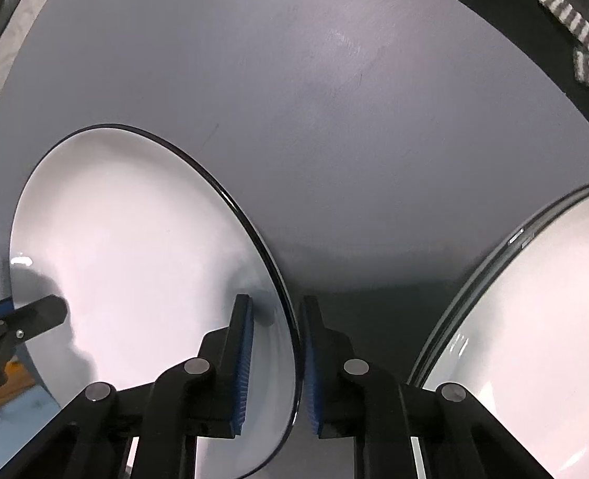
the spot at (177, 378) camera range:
6.9 centimeters
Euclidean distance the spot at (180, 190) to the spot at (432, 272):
10.0 centimeters
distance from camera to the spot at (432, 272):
11.9 centimeters
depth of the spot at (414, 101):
11.1 centimeters
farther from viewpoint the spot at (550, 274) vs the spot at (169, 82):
the spot at (169, 82)
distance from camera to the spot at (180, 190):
10.8 centimeters
